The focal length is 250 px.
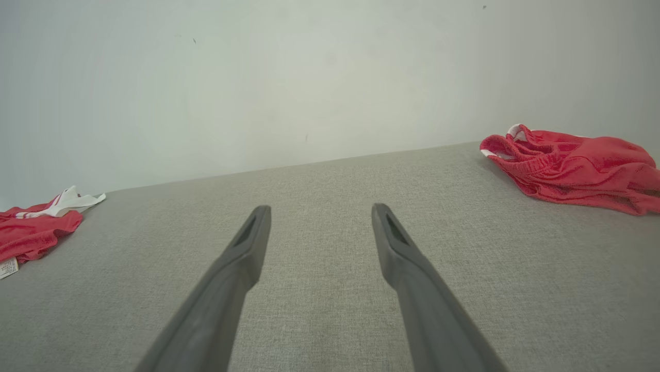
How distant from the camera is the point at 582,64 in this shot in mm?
480

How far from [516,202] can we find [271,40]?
525 millimetres

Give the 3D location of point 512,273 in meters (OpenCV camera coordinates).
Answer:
(0.153, 0.058, 0.207)

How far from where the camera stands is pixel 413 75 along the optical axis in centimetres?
52.3

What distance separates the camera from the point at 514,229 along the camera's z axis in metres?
0.244

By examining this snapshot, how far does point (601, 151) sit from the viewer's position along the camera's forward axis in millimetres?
252

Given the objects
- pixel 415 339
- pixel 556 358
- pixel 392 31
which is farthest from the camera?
pixel 392 31

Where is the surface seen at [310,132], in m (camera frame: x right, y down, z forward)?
(-0.050, -0.172, 0.602)

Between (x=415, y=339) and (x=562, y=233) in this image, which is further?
(x=562, y=233)

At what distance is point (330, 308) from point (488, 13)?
0.589m

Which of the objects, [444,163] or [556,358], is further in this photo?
[444,163]

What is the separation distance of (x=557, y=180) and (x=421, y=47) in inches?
14.89

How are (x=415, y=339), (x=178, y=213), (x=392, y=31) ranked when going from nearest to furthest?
(x=415, y=339) → (x=178, y=213) → (x=392, y=31)

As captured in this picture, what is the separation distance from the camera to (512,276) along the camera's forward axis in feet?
0.673

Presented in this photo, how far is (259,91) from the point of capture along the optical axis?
564 mm

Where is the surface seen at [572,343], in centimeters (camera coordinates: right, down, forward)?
(16.1, 9.3, 15.9)

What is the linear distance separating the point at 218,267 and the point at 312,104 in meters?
0.550

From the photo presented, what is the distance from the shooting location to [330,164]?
1.489ft

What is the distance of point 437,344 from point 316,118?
57.6cm

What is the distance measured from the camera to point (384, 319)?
0.640 feet

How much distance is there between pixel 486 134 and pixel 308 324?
0.581 m

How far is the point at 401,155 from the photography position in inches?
17.15

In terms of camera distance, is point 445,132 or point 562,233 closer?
point 562,233
